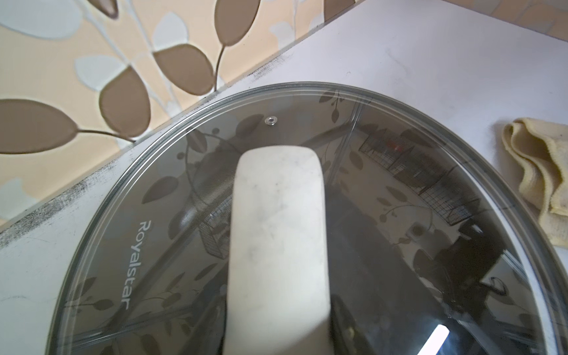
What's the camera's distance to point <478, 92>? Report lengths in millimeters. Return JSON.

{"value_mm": 327}

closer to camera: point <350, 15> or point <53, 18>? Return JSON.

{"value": "point <53, 18>"}

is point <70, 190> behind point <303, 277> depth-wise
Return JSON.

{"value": true}

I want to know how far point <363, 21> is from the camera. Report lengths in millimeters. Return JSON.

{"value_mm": 440}

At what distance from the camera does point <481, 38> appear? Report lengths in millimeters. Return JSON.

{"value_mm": 384}

